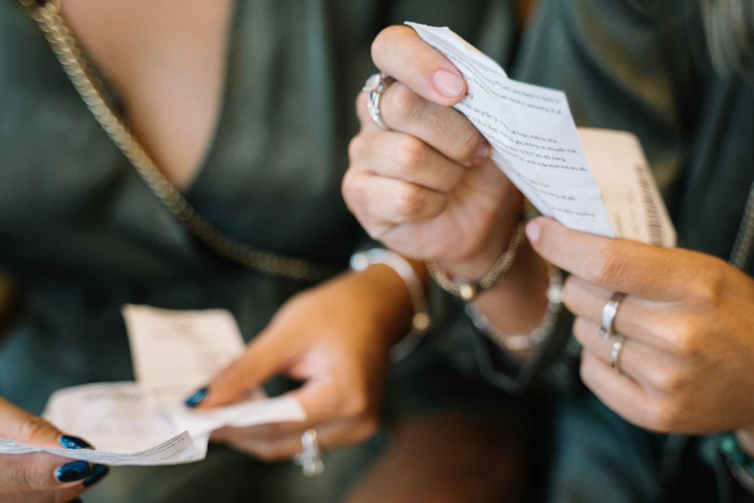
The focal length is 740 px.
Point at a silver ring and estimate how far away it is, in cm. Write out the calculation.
Location: (374, 95)
Edge pixels: (377, 73), (377, 124)
Span in the image = 124 − 73 = 51 px
Real span ≈ 2.3 cm
Distance from the camera = focal length × real span / span in the image = 740 × 2.3 / 51 = 33.4 cm
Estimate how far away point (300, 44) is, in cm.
49.3
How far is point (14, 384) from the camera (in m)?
0.478
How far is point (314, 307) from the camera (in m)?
0.459
